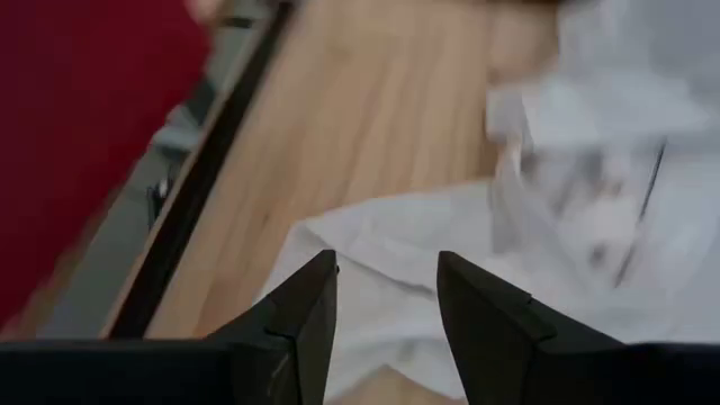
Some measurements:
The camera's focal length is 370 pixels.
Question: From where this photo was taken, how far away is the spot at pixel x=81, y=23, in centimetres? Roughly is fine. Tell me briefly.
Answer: About 25 cm.

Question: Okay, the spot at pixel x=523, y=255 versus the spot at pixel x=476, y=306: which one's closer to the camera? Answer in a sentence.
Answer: The spot at pixel x=476, y=306 is the nearer one.

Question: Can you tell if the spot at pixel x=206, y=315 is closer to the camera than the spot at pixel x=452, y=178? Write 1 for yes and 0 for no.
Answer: 1

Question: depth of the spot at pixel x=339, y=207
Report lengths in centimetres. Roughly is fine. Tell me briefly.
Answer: Roughly 36 cm from the viewpoint.

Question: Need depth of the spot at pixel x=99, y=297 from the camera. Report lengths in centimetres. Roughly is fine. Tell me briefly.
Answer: 32 cm, roughly.

